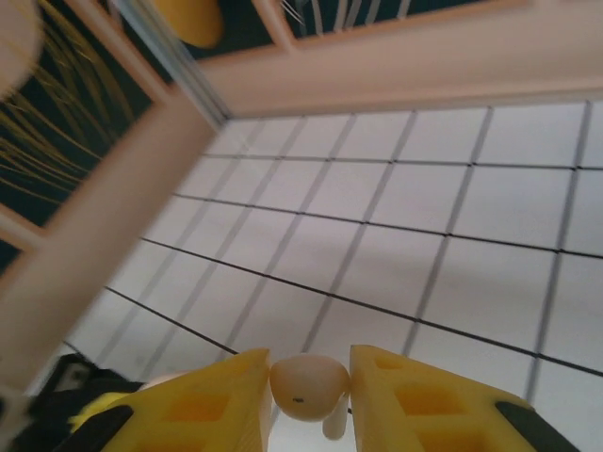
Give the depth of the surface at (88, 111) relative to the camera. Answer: ~636 mm
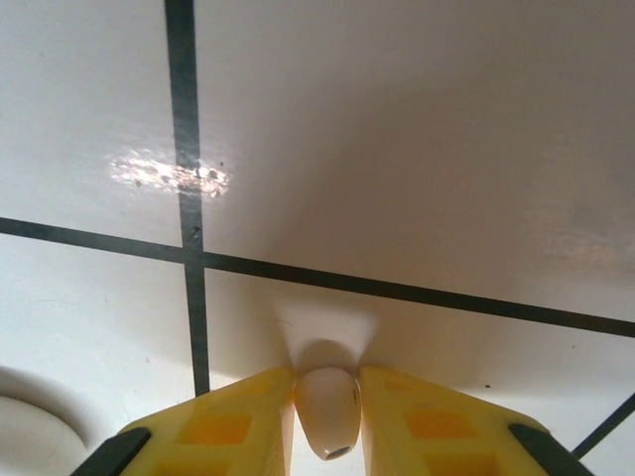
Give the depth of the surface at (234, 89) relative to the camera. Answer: ~55 mm
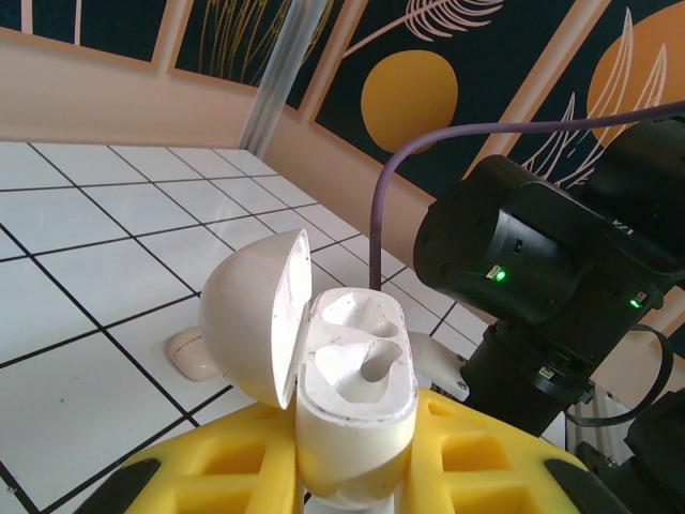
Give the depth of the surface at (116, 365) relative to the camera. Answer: ~309 mm
